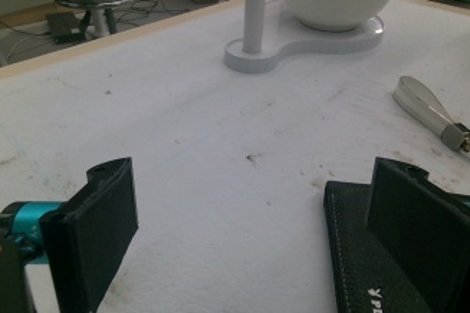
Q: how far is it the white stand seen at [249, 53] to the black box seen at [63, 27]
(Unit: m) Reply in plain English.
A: I'd say 2.007 m.
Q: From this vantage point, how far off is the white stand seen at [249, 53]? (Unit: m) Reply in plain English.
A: Its depth is about 0.328 m.
